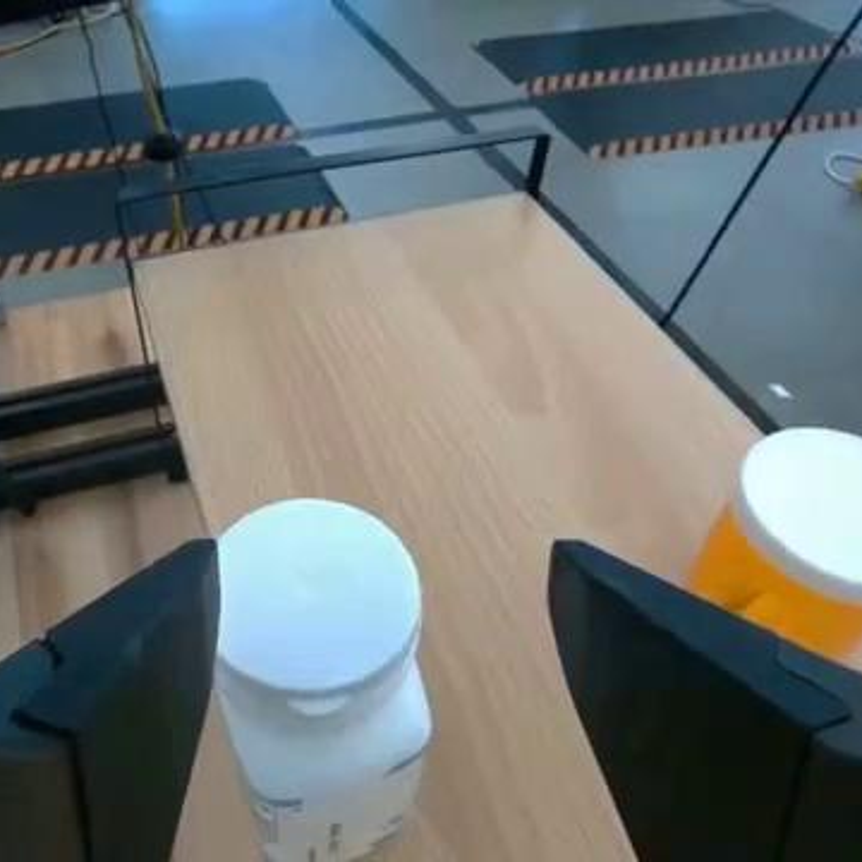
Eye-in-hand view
If the image is cropped to the columns between its right edge and the white bottle located at (317, 674)'s center, is the white cap located at (848, 518)'s center inside the crop? Yes
In an image editor, if I drag the white cap located at (848, 518) horizontally until it overlaps the gripper, which direction, right or left, do I drag? Left
In a top-to-bottom list of what's in the photo, would the white cap located at (848, 518) be placed ahead of the white bottle located at (317, 674)? Yes
If you spun the picture half a turn, which of the white bottle located at (317, 674) or the white cap located at (848, 518) would sit higher in the frame? The white bottle
